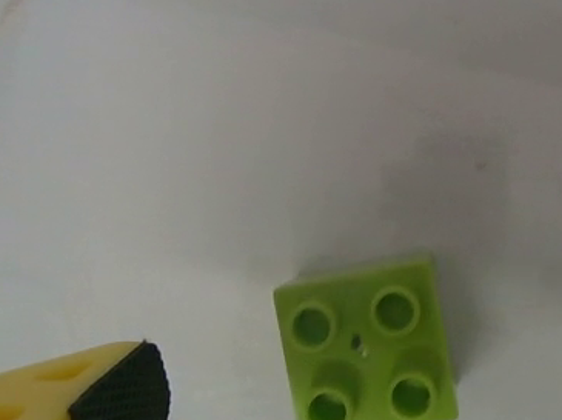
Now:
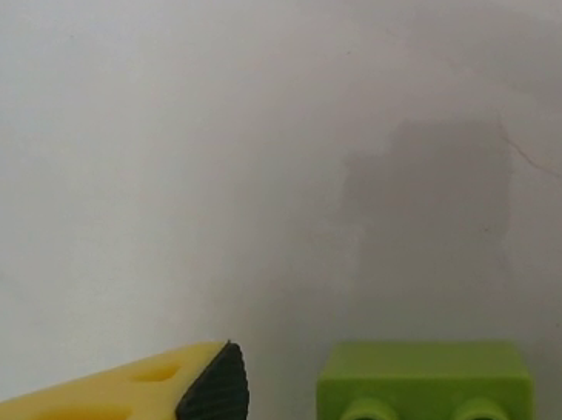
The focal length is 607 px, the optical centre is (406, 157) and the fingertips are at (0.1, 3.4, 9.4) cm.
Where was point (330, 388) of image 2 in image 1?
[281, 294]
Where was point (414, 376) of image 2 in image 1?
[341, 276]
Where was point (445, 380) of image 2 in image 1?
[365, 276]
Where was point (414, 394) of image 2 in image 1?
[345, 290]
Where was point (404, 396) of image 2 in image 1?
[337, 292]
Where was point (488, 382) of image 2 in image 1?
[395, 271]
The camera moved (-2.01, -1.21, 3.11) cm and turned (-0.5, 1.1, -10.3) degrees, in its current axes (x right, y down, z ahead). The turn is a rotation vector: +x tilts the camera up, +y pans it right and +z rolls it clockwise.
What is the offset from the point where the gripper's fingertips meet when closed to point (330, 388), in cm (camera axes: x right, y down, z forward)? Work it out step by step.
In image 1: (281, 294)
Lens distortion: small
Corrected for the turn = (281, 294) rotated by (0.5, -1.1, 10.3) degrees = (247, 263)
Shift in y = 263 − 388 = -125 px
Pixels from centre = 263 − 157 = 106 px
Depth = (focal length × move down − pixels from centre × move ahead) ÷ shift = (607 × (-1.21) − 106 × 3.11) ÷ (-125) = (-734.47 − 329.66) ÷ (-125) = -1064.13 ÷ (-125) = 8.5 cm
Right of the camera = (x − centre x) × depth ÷ focal length = (330 − 406) × 8.5 ÷ 607 = -1.1 cm
Down from the camera = (y − centre y) × depth ÷ focal length = (388 − 157) × 8.5 ÷ 607 = 3.2 cm
Offset = (right, down, depth) − fingertips = (-1.1, 3.2, 8.5) − (0.1, 3.4, 9.4) = (-1.2, -0.2, -0.9) cm
Between the fingers? yes
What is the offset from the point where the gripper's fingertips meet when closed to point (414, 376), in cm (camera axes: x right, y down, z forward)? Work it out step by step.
In image 1: (341, 276)
Lens distortion: small
Corrected for the turn = (341, 276) rotated by (0.5, -1.1, 10.3) degrees = (310, 256)
Shift in y = 256 − 376 = -120 px
Pixels from centre = 256 − 157 = 99 px
Depth = (focal length × move down − pixels from centre × move ahead) ÷ shift = (607 × (-1.21) − 99 × 3.11) ÷ (-120) = (-734.47 − 307.89) ÷ (-120) = -1042.36 ÷ (-120) = 8.7 cm
Right of the camera = (x − centre x) × depth ÷ focal length = (414 − 406) × 8.7 ÷ 607 = 0.1 cm
Down from the camera = (y − centre y) × depth ÷ focal length = (376 − 157) × 8.7 ÷ 607 = 3.1 cm
Offset = (right, down, depth) − fingertips = (0.1, 3.1, 8.7) − (0.1, 3.4, 9.4) = (0.0, -0.3, -0.7) cm
Between the fingers? yes
